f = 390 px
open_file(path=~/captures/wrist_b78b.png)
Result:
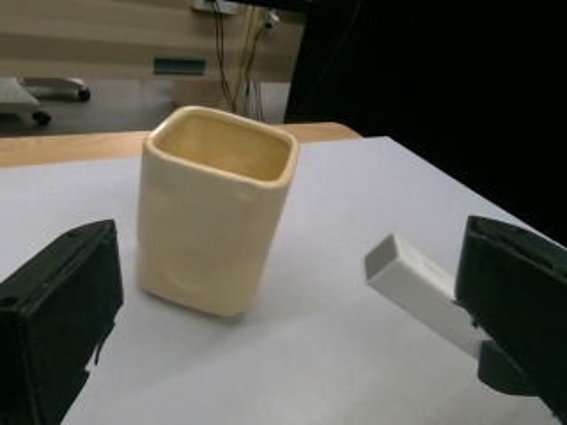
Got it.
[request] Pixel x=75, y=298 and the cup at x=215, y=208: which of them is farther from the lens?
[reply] cup at x=215, y=208
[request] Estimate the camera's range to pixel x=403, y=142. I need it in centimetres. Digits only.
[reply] 149
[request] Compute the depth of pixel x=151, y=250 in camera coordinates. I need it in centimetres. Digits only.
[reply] 22
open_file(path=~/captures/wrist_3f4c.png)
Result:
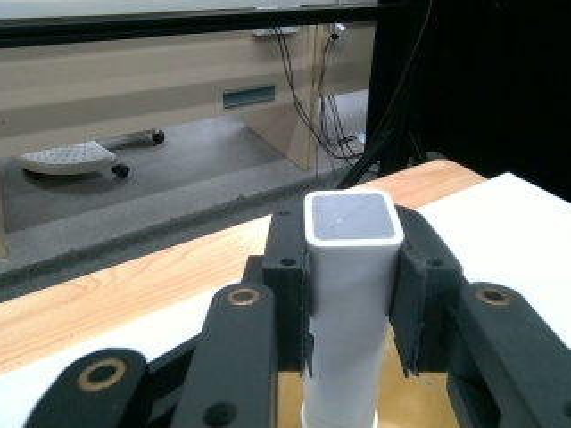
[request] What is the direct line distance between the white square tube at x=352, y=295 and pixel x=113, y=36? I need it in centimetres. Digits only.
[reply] 92
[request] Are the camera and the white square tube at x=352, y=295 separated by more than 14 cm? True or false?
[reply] false
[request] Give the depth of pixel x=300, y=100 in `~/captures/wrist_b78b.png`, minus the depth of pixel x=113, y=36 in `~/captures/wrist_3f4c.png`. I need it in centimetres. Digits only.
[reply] 69
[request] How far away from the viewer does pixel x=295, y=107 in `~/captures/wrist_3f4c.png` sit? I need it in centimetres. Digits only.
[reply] 160
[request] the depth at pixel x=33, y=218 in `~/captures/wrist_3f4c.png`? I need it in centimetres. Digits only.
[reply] 145
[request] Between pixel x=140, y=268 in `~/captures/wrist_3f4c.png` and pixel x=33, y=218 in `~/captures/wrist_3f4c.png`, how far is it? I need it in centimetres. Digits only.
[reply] 132
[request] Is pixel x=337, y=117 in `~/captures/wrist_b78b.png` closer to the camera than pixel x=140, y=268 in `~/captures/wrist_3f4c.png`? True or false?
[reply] false
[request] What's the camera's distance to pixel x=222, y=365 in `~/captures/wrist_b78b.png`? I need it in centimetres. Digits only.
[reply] 23
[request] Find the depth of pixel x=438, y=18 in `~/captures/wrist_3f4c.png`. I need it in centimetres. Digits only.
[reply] 122
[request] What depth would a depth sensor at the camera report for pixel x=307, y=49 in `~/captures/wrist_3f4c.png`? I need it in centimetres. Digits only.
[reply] 144
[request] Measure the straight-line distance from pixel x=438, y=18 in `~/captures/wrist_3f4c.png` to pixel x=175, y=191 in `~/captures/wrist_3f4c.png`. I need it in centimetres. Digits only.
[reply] 115
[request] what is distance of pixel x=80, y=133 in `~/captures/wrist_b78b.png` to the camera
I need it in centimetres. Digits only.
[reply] 158
